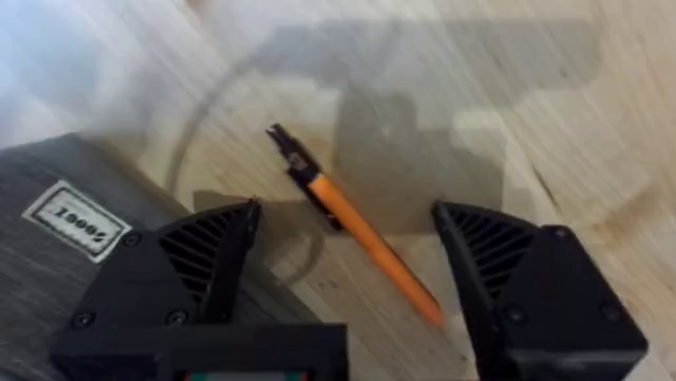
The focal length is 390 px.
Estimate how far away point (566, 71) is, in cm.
18.8
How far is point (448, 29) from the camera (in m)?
0.184
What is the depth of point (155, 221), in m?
0.193
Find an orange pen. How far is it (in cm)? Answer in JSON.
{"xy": [303, 170], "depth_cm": 19.6}
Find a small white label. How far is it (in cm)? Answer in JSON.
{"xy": [64, 211], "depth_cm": 16.8}
